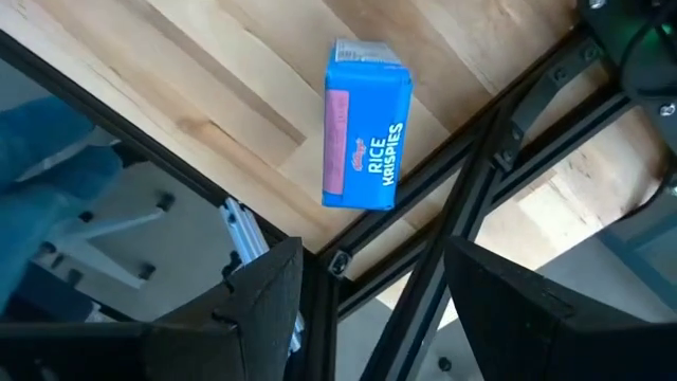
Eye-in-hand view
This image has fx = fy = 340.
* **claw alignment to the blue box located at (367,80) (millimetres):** 1 to the left, 48 up
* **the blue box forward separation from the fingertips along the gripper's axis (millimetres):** 70
